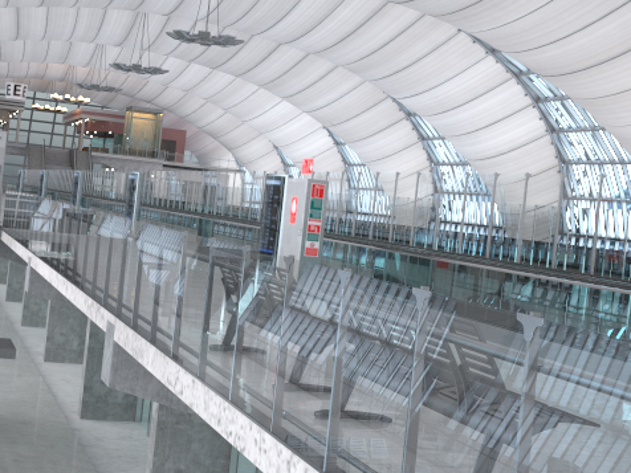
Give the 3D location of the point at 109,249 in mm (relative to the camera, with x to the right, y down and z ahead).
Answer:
(-2355, 151, 13355)

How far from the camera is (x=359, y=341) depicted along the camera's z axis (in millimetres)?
5817

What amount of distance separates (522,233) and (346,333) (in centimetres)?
1149

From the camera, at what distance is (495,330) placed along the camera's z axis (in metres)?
4.52

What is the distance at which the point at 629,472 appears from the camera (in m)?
3.64

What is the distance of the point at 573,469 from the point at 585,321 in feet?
29.2

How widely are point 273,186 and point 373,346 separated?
1394cm

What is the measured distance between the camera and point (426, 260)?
16519 mm

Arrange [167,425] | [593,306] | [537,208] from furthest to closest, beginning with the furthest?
[167,425]
[537,208]
[593,306]

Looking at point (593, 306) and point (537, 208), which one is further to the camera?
point (537, 208)

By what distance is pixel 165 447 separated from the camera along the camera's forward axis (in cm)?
2311

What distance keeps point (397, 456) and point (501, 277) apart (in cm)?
934

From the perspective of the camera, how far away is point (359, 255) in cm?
1894

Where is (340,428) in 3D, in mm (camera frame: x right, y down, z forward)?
(121, 966, 5968)

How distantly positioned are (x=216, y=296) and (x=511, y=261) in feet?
31.2

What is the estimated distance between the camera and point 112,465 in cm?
2748

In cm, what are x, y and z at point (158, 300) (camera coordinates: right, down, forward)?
(-141, 57, 1050)

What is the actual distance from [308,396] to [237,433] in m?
1.43

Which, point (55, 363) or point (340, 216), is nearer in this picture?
point (340, 216)

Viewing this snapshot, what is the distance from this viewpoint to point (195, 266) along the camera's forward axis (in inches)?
365

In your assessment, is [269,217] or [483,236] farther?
[269,217]

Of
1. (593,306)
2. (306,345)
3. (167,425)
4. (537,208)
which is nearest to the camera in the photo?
(306,345)

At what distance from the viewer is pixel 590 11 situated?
50027 mm
